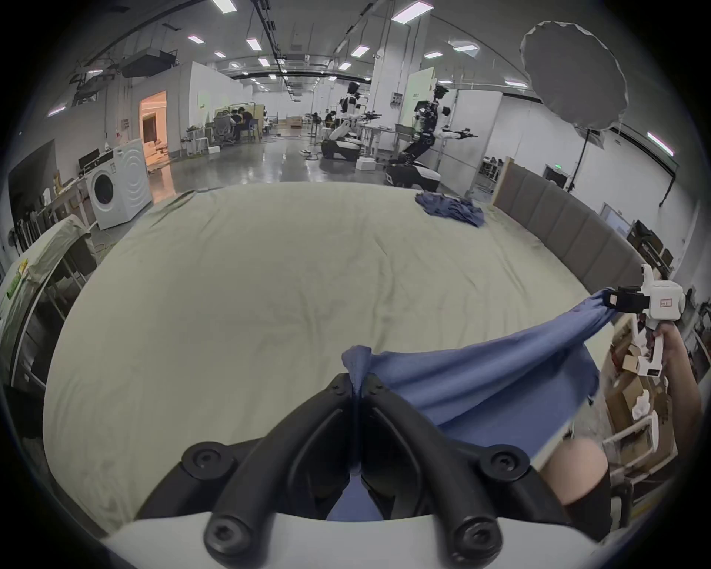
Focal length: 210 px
Query: Camera-to-spot at x=271, y=414 range?
(1) 0.326 metres
(2) 0.211 metres
(3) 0.137 metres
Result: (2) 0.211 metres
Query: What's the distance from my viewpoint to the spot at x=435, y=158?
(1) 4.436 metres
(2) 3.161 metres
Result: (2) 3.161 metres
Query: Which is closer to where the photo was taken from, the spot at x=206, y=127 or the spot at x=355, y=325?
(1) the spot at x=206, y=127
(2) the spot at x=355, y=325
Result: (2) the spot at x=355, y=325
Query: Estimate the camera's range to the spot at x=314, y=224.
(1) 0.562 metres
(2) 0.268 metres
Result: (1) 0.562 metres
Query: is the camera less than 2.3 metres away from the spot at x=354, y=112
(1) No
(2) Yes
Result: (1) No
Query: Tell me the distance from the viewpoint to the spot at x=451, y=236.
(1) 0.288 metres
(2) 0.432 metres
(3) 0.648 metres
Result: (3) 0.648 metres
